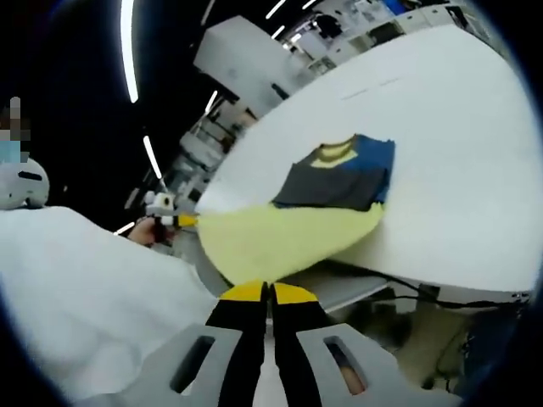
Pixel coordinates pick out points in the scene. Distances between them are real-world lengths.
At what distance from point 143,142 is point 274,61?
3.711 metres

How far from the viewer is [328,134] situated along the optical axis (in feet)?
1.663

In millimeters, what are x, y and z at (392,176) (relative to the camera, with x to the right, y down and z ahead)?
(215, -47, 258)

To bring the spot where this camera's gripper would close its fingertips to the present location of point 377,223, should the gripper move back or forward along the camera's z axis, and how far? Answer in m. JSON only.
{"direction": "forward", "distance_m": 0.115}

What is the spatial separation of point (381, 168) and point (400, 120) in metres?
0.154

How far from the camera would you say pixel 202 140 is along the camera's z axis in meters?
5.274

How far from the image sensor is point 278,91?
2.511 metres

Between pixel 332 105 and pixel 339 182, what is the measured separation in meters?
0.449

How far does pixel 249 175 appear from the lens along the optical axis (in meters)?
0.907

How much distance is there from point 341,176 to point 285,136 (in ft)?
1.765

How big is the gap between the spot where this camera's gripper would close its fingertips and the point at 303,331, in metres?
0.073

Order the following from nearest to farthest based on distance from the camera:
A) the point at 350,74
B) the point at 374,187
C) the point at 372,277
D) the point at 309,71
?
the point at 372,277 → the point at 374,187 → the point at 350,74 → the point at 309,71

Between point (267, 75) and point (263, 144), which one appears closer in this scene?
point (263, 144)

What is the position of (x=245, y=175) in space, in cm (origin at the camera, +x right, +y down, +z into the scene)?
(-12.4, -15.1, 95.4)

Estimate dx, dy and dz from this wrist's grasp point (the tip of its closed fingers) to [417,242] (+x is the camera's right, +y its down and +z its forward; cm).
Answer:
(18.3, -0.4, 4.5)

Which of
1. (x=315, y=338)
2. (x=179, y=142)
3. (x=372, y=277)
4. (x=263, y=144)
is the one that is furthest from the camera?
(x=179, y=142)

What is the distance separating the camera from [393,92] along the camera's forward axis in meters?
0.346

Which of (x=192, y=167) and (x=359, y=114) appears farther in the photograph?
(x=192, y=167)

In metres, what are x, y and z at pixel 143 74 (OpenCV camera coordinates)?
(-2.486, -2.589, 2.208)

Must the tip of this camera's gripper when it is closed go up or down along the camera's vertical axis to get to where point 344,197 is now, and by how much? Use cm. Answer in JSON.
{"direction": "up", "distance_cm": 6.8}

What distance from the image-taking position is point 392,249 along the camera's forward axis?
0.200 metres

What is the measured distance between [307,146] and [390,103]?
1.026 feet

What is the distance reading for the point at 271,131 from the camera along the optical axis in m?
1.087

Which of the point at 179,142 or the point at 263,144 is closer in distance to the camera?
the point at 263,144

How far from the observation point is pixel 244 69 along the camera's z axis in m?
2.553

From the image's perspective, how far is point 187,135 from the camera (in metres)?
5.078

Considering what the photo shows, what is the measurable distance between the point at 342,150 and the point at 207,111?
5814 millimetres
